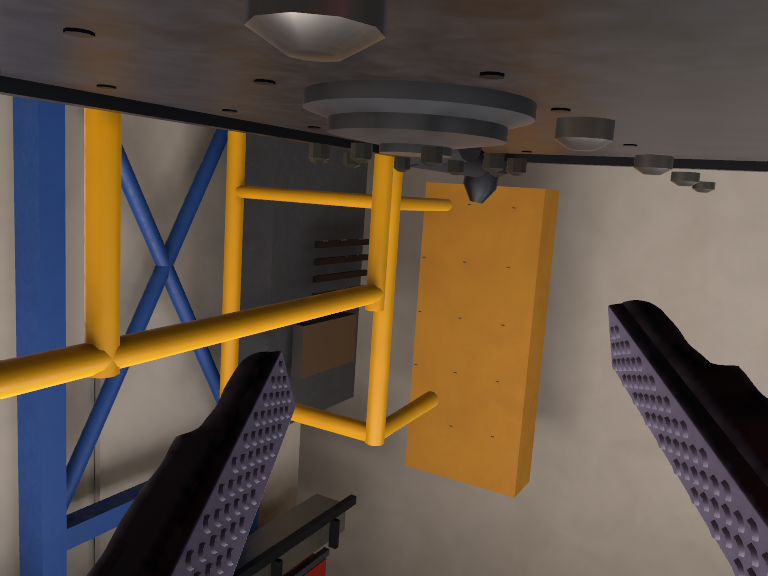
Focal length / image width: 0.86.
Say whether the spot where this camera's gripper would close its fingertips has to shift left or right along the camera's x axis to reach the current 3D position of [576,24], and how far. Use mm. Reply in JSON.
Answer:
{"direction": "right", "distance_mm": 106}

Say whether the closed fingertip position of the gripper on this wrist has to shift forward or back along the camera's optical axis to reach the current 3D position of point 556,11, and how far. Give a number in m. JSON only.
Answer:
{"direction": "forward", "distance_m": 0.224}

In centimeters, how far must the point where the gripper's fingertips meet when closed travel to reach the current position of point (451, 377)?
346.0

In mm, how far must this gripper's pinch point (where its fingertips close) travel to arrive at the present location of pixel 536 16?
309

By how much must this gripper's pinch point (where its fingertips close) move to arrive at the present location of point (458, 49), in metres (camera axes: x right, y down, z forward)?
(0.042, -0.201, 0.342)

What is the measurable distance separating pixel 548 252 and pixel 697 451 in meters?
3.41

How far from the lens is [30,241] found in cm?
236.5

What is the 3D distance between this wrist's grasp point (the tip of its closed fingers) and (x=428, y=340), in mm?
3478

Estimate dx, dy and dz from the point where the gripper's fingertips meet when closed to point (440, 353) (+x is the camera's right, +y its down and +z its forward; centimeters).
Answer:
(29.2, 33.8, 343.1)

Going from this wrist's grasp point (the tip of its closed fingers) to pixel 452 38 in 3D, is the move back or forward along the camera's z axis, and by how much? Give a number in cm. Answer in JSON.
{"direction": "forward", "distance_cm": 30.8}

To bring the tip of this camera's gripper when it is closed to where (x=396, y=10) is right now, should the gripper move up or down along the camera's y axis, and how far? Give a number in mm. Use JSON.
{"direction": "up", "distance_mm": 190}

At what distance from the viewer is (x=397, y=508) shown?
4784mm

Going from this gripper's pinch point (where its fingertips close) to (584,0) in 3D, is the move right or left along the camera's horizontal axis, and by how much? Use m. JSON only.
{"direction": "right", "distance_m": 0.095}

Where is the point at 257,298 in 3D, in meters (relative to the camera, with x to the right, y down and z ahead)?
(-0.568, 0.047, 2.970)

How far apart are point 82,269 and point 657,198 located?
2983 millimetres

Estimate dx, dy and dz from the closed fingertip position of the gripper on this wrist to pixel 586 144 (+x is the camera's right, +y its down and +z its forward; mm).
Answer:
(107, -104, 232)

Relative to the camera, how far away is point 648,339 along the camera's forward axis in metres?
0.14

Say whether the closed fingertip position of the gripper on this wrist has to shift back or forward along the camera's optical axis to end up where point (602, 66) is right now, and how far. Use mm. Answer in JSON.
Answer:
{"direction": "forward", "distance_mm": 369}

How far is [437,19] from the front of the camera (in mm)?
426

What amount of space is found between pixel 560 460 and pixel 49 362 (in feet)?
11.97
